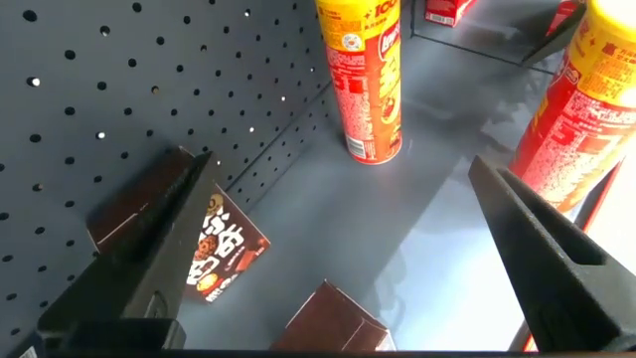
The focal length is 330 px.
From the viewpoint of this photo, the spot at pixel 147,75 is 23 cm away.
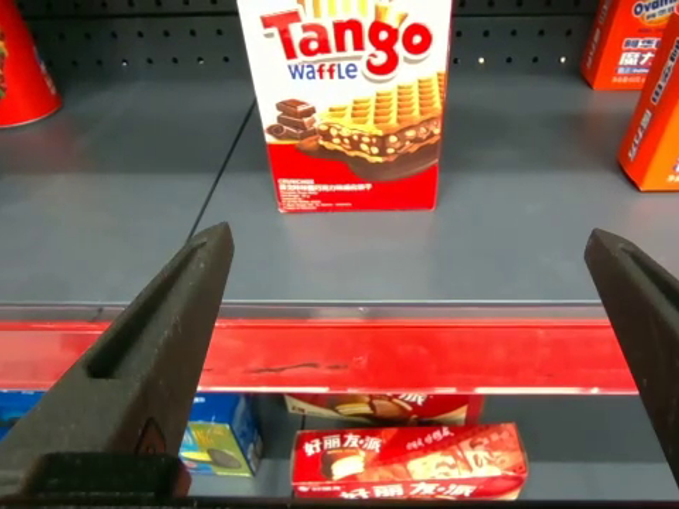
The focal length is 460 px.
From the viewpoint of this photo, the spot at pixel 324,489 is 48 cm away.
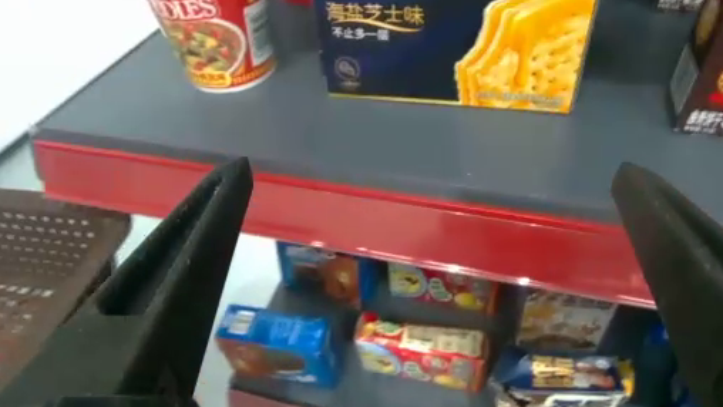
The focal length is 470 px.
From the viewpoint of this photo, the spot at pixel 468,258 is 25 cm away.
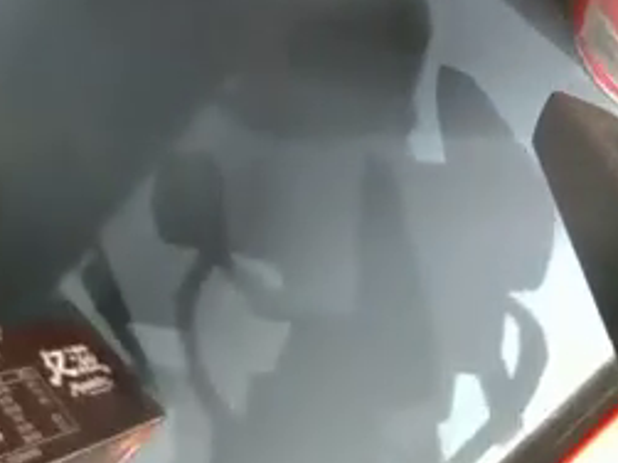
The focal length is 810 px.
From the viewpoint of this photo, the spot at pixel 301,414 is 23 cm away.
